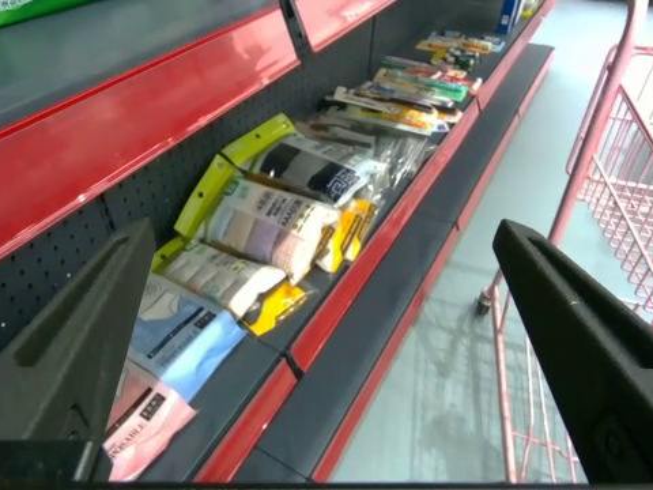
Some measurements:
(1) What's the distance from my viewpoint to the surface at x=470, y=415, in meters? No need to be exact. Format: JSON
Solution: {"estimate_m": 1.06}
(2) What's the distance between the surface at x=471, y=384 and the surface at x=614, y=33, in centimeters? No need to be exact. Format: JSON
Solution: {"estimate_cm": 257}
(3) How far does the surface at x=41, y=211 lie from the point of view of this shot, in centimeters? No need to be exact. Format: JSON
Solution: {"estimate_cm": 17}
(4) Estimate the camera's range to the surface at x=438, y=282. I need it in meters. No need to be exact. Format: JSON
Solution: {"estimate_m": 1.32}
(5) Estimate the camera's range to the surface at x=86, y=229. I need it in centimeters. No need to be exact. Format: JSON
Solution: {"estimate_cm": 61}
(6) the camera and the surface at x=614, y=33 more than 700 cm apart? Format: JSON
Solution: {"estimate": false}
